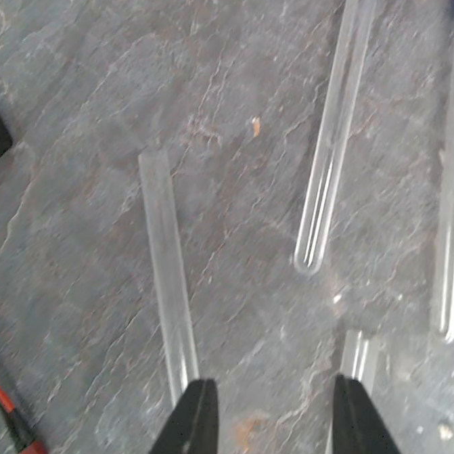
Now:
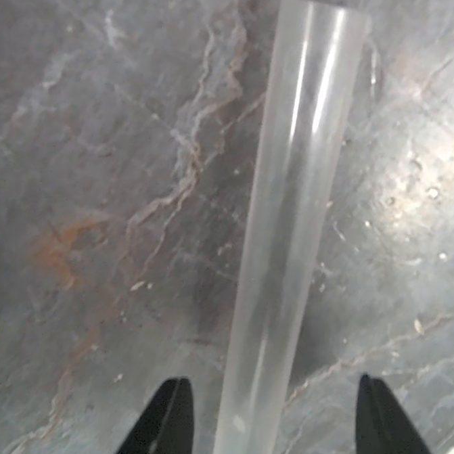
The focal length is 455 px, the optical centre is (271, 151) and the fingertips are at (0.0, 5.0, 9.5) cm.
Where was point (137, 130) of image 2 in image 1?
[286, 376]
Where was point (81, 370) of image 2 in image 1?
out of view
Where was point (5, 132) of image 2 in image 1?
[234, 369]
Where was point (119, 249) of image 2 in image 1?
[271, 435]
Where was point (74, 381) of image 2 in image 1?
out of view
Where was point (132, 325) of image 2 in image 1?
out of view
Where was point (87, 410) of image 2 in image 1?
out of view
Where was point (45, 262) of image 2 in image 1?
[237, 436]
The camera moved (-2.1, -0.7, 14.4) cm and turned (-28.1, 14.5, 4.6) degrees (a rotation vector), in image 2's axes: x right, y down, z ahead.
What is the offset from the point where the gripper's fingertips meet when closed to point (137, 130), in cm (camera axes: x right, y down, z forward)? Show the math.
Same point in image 1: (286, 376)
Lens distortion: small, but non-square pixels can throw off triangulation
Depth by eye ≈ 9.2 cm
Right of the camera = (x - centre x) · depth / focal length = (137 - 271) · 9.2 / 455 = -2.7 cm
Down from the camera = (y - centre y) · depth / focal length = (130 - 151) · 9.2 / 455 = -0.4 cm
From the fingertips = (right, down, depth) - fingertips = (-2.7, -0.4, 9.2) - (0.0, 5.0, 9.5) = (-2.7, -5.4, -0.3) cm
If I closed now, would that point be between the fingertips? no
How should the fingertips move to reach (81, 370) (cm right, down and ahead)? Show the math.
Same point in image 1: out of view, so can't triangulate
Depth by eye ≈ 11.0 cm
Right of the camera ≈ -4.6 cm
Down from the camera ≈ 5.0 cm
From the fingertips = (right, down, depth) - fingertips = (-4.6, 5.0, 11.0) - (0.0, 5.0, 9.5) = (-4.6, 0.0, 1.5) cm
If I closed now, would that point be between the fingertips? maybe
